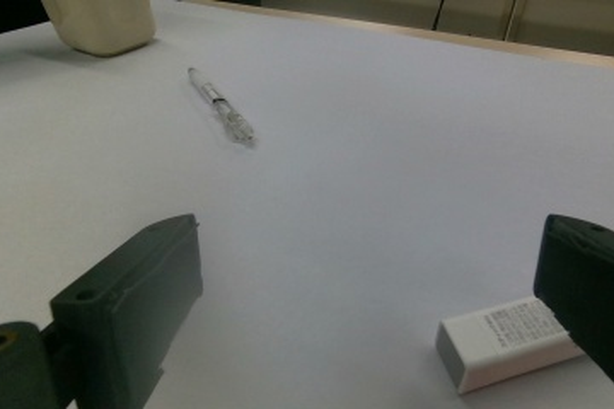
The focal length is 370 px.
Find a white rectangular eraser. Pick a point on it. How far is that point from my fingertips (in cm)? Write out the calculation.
Where the fingertips would meet: pixel (363, 225), depth ≈ 11.2 cm
White rectangular eraser: pixel (500, 341), depth ≈ 12.2 cm
Ahead = object depth - fingertip depth = 12.2 - 11.2 = 1.0 cm
Right of the fingertips ≈ 4.7 cm
Down from the fingertips ≈ 3.9 cm
Distance = √(ahead² + right² + down²) = √(1.0² + 4.7² + 3.9²) = 6.2 cm
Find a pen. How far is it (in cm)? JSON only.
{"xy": [232, 118], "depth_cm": 27.7}
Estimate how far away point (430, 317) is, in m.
0.152
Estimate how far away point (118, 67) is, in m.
0.365
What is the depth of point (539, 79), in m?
0.325
